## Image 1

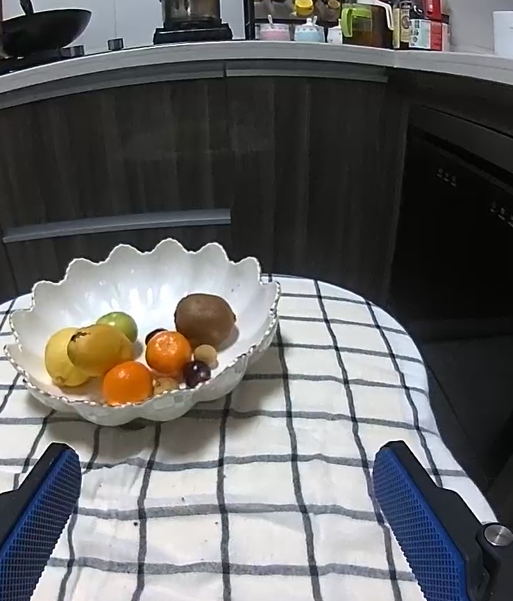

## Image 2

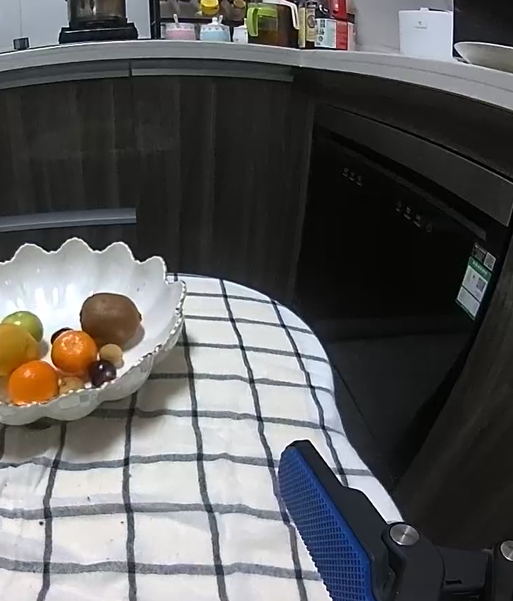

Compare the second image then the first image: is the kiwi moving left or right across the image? Right
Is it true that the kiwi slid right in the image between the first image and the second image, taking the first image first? No
